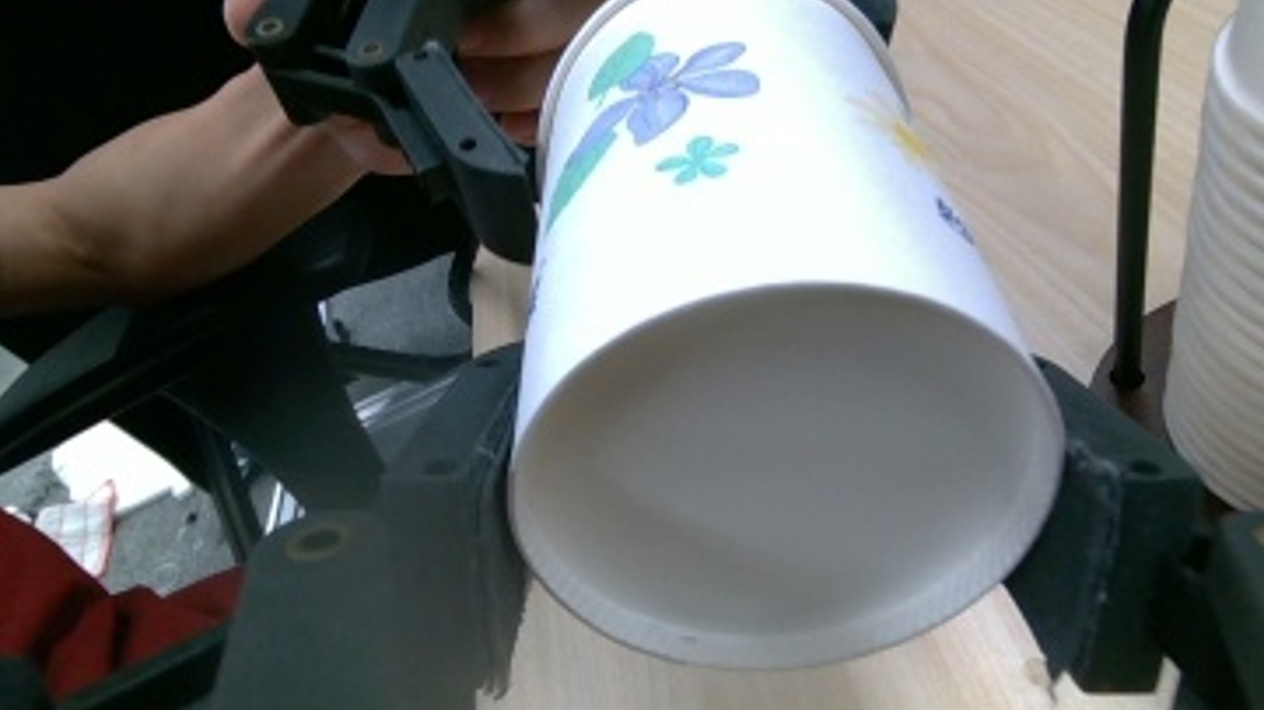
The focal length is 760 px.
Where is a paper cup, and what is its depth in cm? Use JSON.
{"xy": [786, 463], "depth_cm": 6.3}
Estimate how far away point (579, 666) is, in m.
0.22
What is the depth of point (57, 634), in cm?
31.8
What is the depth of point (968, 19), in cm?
39.2
